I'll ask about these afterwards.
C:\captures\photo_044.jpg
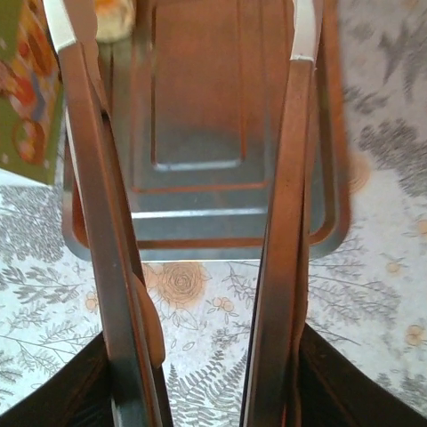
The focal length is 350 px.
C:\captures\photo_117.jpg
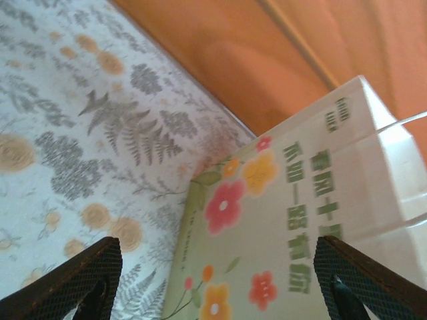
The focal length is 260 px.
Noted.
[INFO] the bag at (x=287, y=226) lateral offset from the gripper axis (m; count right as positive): 0.06
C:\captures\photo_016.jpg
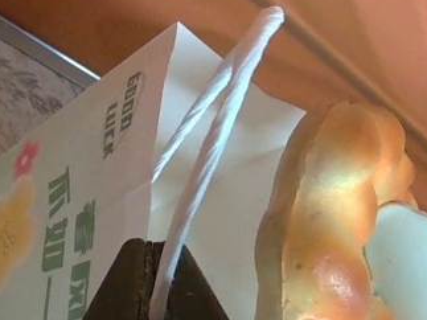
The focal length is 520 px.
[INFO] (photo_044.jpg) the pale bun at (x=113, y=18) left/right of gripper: left
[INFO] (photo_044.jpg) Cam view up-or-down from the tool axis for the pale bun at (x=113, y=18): up
